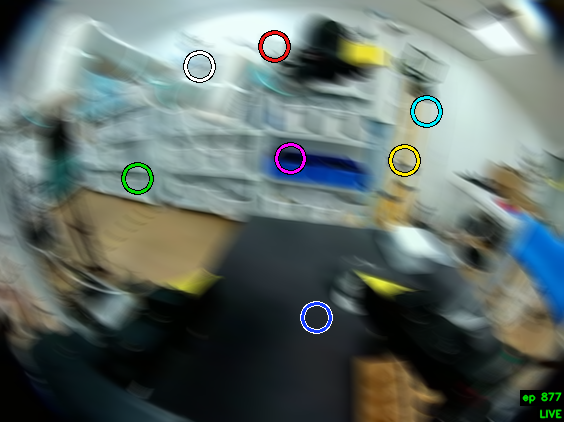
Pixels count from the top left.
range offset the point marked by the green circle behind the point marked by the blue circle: 1.8m
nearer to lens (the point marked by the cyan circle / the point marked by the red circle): the point marked by the red circle
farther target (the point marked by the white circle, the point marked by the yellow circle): the point marked by the yellow circle
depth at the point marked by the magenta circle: 2.0m
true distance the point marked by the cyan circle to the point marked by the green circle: 3.8m
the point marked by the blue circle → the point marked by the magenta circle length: 1.9m
